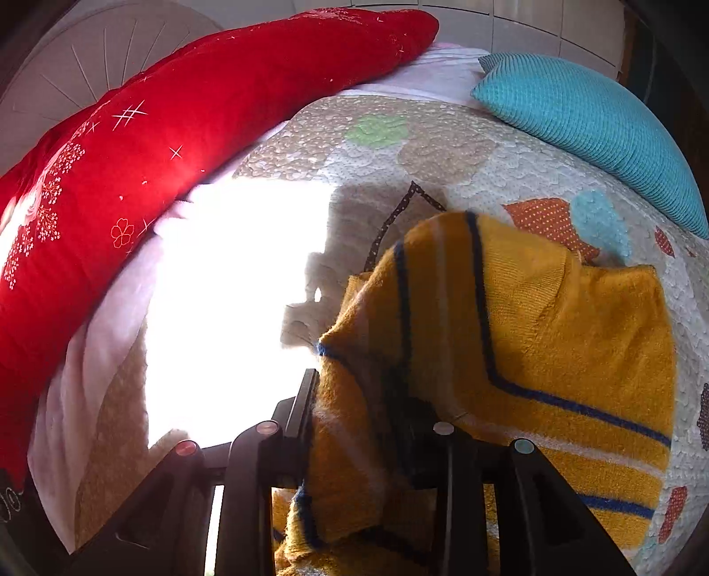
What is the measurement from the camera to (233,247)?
0.672 feet

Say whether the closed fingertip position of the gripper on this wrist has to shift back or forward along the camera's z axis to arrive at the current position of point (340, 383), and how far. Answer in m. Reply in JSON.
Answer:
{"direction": "back", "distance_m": 0.031}

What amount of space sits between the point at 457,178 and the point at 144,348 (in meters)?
0.300

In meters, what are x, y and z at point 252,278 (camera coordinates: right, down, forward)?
(-0.070, -0.019, 0.188)

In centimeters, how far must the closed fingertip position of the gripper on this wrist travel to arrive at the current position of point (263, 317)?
7.8

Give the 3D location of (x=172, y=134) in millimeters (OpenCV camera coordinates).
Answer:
(-177, -170, 187)

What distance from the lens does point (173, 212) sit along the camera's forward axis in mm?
246

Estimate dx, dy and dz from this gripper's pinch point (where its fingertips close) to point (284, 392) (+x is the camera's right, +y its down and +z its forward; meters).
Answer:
(-0.039, 0.014, 0.021)

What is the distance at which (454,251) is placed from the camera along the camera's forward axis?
0.117m

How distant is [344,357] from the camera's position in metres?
0.107

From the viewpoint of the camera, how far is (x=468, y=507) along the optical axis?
46 mm

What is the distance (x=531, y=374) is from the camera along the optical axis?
0.341 ft

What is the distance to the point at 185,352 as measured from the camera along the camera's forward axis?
166 millimetres

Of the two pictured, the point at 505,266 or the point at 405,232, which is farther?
the point at 405,232

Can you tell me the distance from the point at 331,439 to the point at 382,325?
0.052 meters

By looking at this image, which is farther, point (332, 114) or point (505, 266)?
point (332, 114)

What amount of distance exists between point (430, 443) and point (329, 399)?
0.038 meters

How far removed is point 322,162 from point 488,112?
0.248 meters

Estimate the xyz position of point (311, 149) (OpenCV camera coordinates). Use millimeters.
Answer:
(-40, -165, 252)

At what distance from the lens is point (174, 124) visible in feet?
0.600

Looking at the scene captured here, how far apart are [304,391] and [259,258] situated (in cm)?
13.0

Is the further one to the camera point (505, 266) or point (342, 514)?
point (505, 266)

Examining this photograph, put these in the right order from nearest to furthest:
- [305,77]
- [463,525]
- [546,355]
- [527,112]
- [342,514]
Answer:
1. [463,525]
2. [342,514]
3. [546,355]
4. [527,112]
5. [305,77]

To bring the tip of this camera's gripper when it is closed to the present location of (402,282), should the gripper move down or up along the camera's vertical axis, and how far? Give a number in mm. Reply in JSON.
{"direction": "up", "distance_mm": 46}

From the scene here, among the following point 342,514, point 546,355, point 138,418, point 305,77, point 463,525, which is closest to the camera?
point 463,525

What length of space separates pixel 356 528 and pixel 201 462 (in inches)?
2.20

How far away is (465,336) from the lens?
0.375 feet
